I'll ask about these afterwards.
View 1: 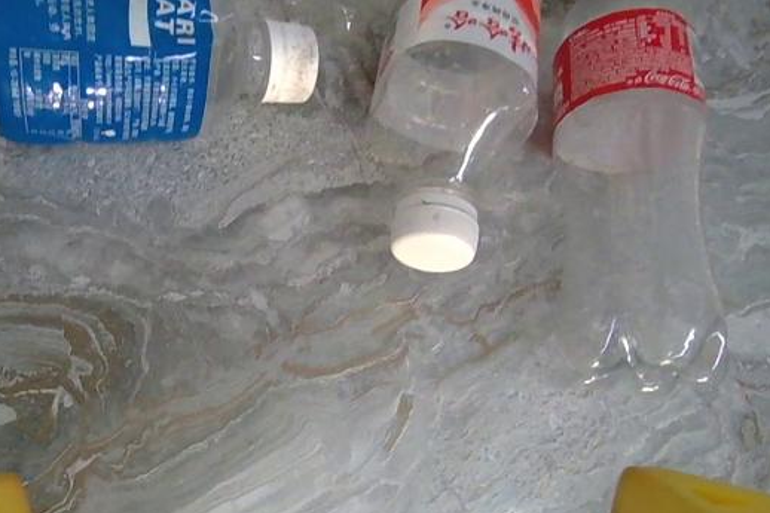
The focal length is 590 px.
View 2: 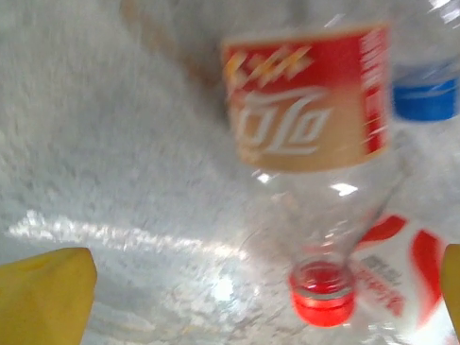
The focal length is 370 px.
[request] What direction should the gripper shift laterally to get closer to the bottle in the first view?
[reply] Right.
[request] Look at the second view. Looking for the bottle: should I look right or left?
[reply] Right.
